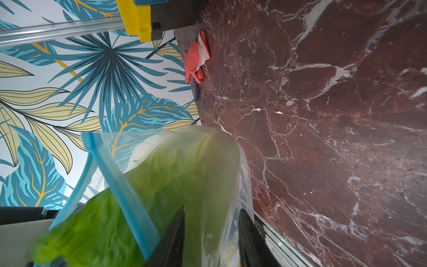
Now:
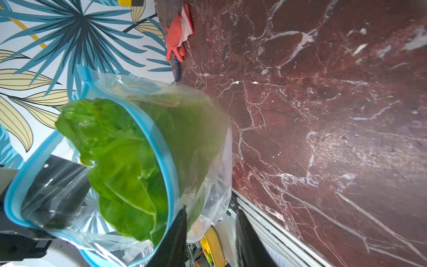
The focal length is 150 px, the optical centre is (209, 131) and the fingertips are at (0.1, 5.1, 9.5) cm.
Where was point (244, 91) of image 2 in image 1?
[267, 119]
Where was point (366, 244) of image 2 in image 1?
out of view
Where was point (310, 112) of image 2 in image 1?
[350, 154]
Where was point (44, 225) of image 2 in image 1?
out of view
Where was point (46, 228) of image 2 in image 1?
out of view
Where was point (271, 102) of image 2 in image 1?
[299, 135]
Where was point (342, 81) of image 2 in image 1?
[396, 127]
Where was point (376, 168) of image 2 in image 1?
out of view
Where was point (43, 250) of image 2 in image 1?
out of view
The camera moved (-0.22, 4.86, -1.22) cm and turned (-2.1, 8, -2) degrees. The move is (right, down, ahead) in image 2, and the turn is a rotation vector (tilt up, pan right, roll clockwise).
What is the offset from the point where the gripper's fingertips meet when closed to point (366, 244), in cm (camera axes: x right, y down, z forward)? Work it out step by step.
Match in image 1: out of view, so can't triangulate
Estimated depth ≈ 19.8 cm
Right of the camera ≈ 20.7 cm
Down from the camera ≈ 14.0 cm
From the fingertips = (right, down, depth) - fingertips = (20.7, 14.0, 19.8) - (0.1, 5.1, 9.5) = (20.6, 8.9, 10.3) cm
Between the fingers? no
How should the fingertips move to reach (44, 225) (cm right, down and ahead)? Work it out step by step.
Match in image 1: out of view, so can't triangulate
Estimated depth ≈ 12.5 cm
Right of the camera ≈ -13.8 cm
Down from the camera ≈ 7.4 cm
From the fingertips = (right, down, depth) - fingertips = (-13.8, 7.4, 12.5) - (0.1, 5.1, 9.5) = (-13.9, 2.3, 3.0) cm
Between the fingers? no
